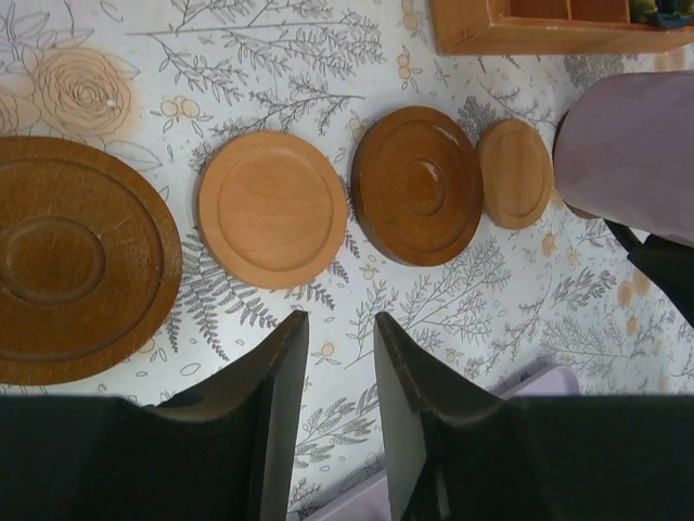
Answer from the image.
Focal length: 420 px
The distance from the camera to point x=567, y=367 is 0.373 m.
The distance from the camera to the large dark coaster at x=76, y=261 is 0.192 m.
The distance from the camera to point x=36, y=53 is 0.187 m.
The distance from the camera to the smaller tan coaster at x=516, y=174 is 0.343 m.
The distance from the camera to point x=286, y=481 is 0.102 m.
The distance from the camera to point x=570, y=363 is 0.402 m.
